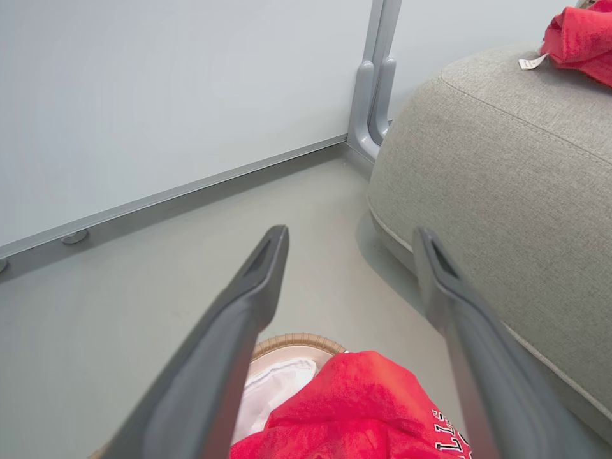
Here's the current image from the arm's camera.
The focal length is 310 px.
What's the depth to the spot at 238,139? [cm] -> The camera is 54.3 centimetres from the spot at 238,139.
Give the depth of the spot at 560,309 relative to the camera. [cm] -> 28.8 centimetres.
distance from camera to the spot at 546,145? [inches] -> Maybe 10.4 inches.
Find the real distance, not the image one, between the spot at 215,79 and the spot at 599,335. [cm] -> It comes to 55.4 centimetres.
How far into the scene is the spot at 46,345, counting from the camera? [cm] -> Roughly 42.8 centimetres from the viewpoint.
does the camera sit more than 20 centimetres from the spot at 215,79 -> yes
